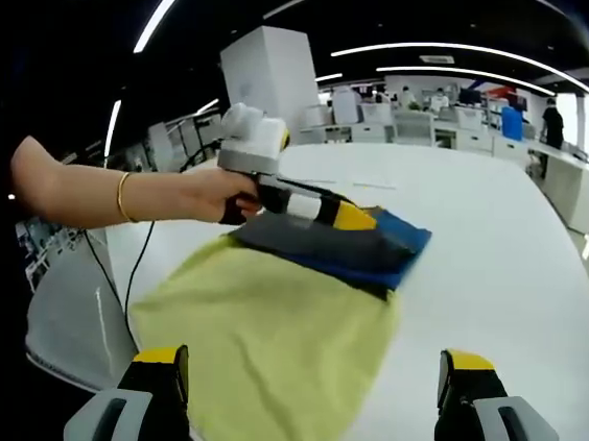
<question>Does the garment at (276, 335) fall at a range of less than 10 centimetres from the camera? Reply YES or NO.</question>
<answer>NO</answer>
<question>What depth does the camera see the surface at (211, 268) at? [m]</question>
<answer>0.342 metres.</answer>
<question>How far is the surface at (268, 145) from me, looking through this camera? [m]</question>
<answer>Looks like 0.218 metres.</answer>
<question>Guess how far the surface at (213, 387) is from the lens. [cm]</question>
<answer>That's 15.9 centimetres.</answer>
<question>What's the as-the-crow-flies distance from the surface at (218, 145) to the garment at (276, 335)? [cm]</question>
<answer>It's about 21.7 centimetres.</answer>
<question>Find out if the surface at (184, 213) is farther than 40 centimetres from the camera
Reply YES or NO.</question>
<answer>NO</answer>
